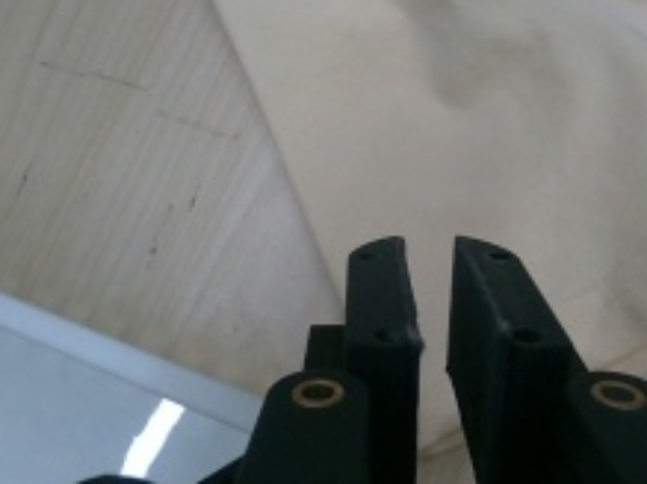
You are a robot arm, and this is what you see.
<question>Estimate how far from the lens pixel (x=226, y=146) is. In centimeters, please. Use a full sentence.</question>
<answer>Pixel (x=226, y=146) appears at a camera distance of 21.2 centimetres.</answer>
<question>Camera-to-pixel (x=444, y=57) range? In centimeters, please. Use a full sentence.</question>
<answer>Pixel (x=444, y=57) appears at a camera distance of 19.6 centimetres.</answer>
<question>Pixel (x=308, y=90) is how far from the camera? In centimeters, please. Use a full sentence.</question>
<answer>The range from the camera to pixel (x=308, y=90) is 20.8 centimetres.</answer>
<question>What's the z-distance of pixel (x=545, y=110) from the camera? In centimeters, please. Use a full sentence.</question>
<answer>The scene depth at pixel (x=545, y=110) is 18.1 centimetres.</answer>
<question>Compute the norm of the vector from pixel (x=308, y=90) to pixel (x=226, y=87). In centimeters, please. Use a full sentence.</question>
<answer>Measured point to point, pixel (x=308, y=90) and pixel (x=226, y=87) are 2.9 centimetres apart.</answer>
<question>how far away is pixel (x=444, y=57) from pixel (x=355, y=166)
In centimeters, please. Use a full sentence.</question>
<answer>The distance of pixel (x=355, y=166) from pixel (x=444, y=57) is about 4.4 centimetres.</answer>
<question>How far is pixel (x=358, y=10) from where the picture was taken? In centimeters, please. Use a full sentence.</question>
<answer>The depth of pixel (x=358, y=10) is 21.0 centimetres.</answer>
